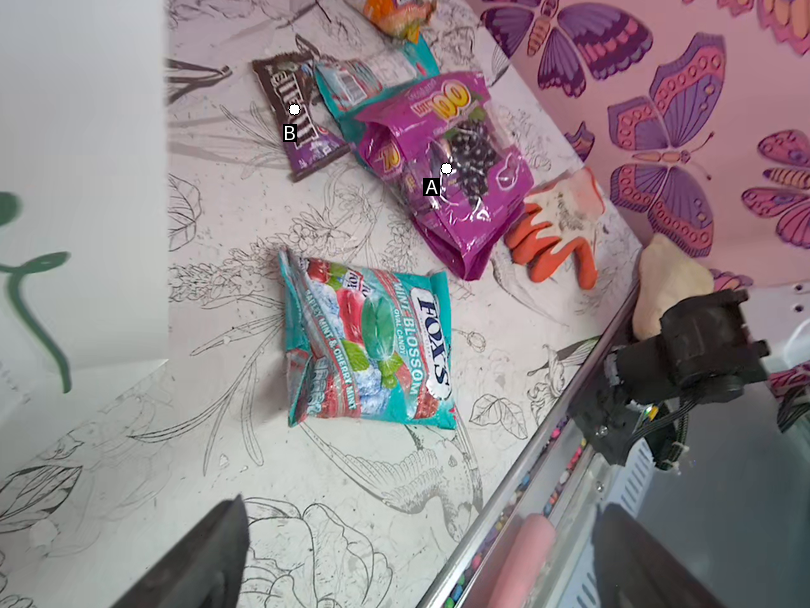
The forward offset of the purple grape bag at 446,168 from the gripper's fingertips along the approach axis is 13.3 inches.
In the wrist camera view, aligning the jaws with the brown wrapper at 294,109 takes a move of 4.4 inches left and 1.8 inches up.
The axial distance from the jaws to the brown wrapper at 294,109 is 13.5 inches.
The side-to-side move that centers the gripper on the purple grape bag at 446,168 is 0.9 inches right.
